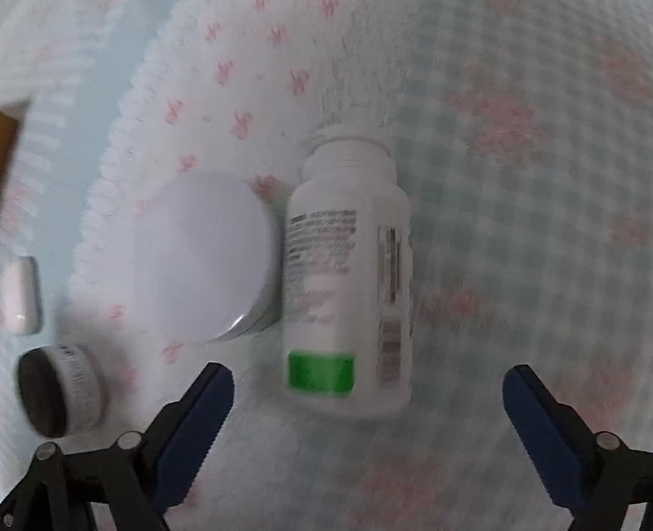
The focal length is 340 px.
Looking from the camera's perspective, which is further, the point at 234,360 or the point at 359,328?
the point at 234,360

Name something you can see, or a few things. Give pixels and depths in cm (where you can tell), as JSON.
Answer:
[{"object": "white-lidded jar", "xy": [206, 254], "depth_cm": 12.5}, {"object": "black jar", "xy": [55, 391]}, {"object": "earbud case", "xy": [23, 295]}, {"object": "white pill bottle", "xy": [351, 284], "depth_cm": 11.6}]

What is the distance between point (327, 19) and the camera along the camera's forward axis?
16.0 centimetres

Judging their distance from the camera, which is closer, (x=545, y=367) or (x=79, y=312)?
(x=545, y=367)

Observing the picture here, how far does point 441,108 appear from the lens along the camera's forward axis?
0.146 meters

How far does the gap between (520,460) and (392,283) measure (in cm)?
11.5

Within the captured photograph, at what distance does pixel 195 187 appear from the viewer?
5.02 inches

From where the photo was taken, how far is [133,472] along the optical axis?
0.176 ft

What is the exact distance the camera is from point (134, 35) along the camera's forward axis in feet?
0.598

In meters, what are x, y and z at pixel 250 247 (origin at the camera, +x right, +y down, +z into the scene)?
(-0.028, -0.007, 0.123)

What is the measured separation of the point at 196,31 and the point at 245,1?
0.122 ft

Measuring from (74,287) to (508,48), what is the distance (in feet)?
0.969

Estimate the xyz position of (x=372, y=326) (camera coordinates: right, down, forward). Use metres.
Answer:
(0.016, 0.021, 0.113)

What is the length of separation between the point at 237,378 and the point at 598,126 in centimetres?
23.3

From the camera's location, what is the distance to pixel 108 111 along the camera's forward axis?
178 mm

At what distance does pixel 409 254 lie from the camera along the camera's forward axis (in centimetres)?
12.3

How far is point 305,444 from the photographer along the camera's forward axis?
0.472 ft
